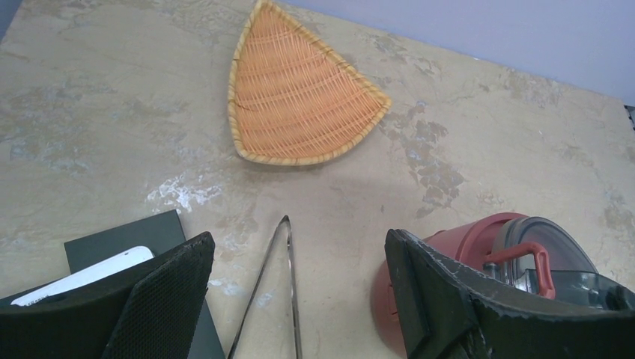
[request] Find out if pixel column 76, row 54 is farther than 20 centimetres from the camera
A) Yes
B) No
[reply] A) Yes
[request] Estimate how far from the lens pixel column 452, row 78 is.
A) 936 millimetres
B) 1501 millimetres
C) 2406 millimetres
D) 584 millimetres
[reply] D) 584 millimetres
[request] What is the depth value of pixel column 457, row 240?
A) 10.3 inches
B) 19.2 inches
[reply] A) 10.3 inches
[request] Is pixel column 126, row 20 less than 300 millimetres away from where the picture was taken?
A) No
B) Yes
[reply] A) No
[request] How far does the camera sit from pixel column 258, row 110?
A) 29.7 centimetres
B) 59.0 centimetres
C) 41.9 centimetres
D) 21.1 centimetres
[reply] C) 41.9 centimetres
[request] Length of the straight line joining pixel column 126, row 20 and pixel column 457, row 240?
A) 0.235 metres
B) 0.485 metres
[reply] B) 0.485 metres
